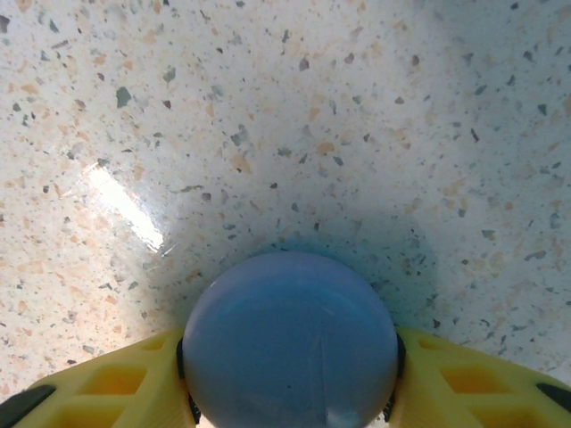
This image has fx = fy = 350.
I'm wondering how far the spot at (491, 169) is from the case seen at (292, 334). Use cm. 5.8 centimetres
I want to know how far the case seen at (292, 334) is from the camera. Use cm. 7.2 centimetres
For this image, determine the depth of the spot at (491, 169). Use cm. 7.9 centimetres
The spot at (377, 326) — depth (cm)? 7.5 centimetres
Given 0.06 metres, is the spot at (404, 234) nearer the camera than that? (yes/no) no
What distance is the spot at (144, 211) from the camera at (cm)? 8.4 centimetres
